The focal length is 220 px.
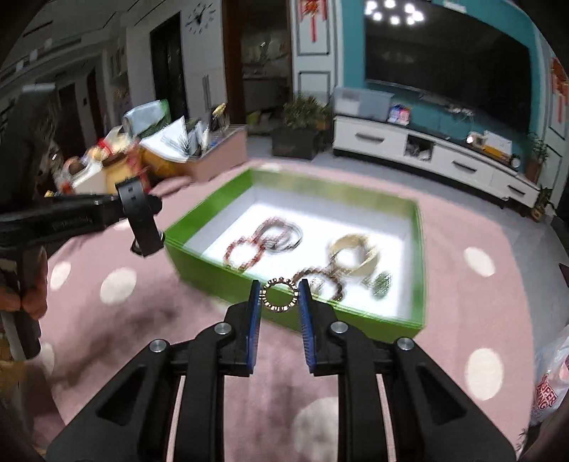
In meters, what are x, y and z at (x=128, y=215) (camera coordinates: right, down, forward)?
(-0.110, -0.011, 0.130)

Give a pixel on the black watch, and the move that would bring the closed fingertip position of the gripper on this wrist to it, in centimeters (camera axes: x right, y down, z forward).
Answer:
[141, 220], offset (-10.9, -4.4, 1.5)

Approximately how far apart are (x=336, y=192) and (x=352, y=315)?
21.2 cm

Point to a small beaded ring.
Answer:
(279, 296)

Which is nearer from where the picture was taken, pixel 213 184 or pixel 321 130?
pixel 213 184

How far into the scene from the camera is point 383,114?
141.0 cm

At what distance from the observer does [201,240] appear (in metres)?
0.294

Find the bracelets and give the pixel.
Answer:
[263,238]

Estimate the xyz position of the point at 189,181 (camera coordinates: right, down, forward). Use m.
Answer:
(-0.222, -0.118, 0.486)

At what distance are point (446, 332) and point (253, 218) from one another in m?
0.335

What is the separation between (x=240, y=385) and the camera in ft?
0.538

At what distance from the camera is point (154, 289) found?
25.3 centimetres

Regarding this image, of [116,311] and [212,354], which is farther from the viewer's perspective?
[116,311]

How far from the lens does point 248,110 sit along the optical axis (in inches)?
113.09

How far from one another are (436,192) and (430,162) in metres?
0.262

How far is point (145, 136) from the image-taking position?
1.786 ft

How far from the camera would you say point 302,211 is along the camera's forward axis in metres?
0.366

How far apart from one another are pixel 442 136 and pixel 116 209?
6.348ft

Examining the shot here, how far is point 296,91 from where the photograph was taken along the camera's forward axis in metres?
1.859

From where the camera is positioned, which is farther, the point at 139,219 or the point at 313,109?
the point at 313,109
